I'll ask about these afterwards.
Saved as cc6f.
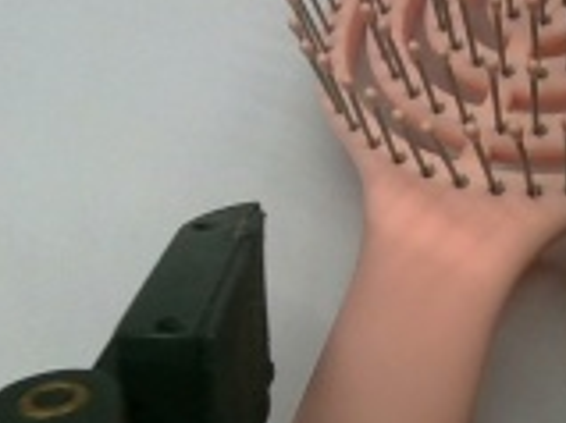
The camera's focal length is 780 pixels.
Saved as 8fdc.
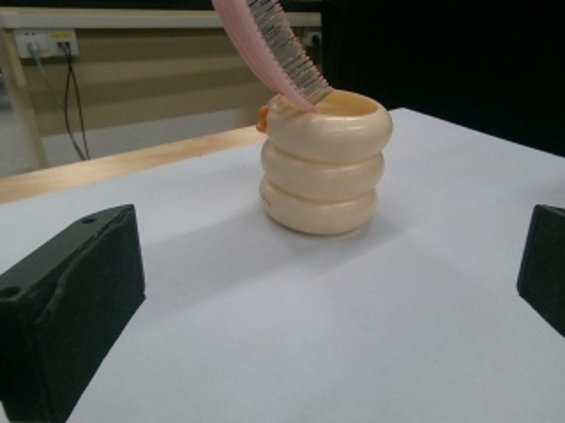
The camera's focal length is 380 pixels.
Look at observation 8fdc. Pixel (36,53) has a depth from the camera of 1.26 m.
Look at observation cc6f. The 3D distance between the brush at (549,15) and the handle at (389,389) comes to 0.05 m.
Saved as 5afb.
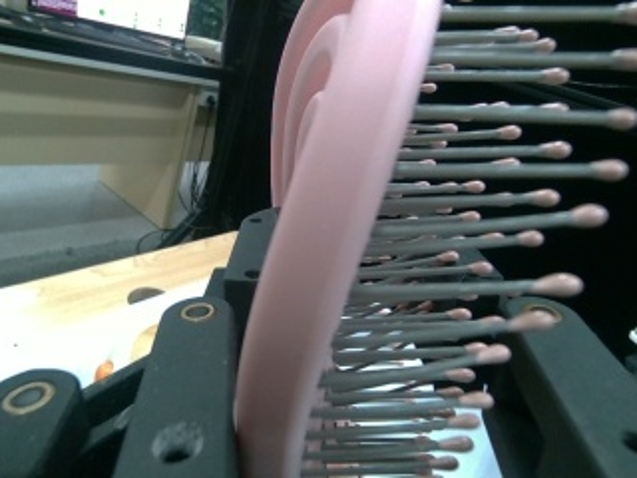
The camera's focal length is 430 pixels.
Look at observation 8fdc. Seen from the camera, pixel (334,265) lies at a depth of 0.29 m.
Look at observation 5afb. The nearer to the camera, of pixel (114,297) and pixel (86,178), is pixel (114,297).
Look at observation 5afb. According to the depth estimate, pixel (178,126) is 1.75 m from the camera.
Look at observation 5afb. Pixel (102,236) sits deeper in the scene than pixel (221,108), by 0.27 m.
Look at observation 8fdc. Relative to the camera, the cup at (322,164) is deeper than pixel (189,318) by 0.05 m.
